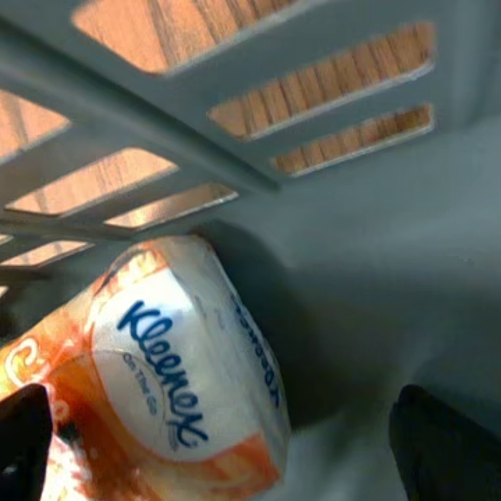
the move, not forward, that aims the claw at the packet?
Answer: 13 mm left, then 15 mm up
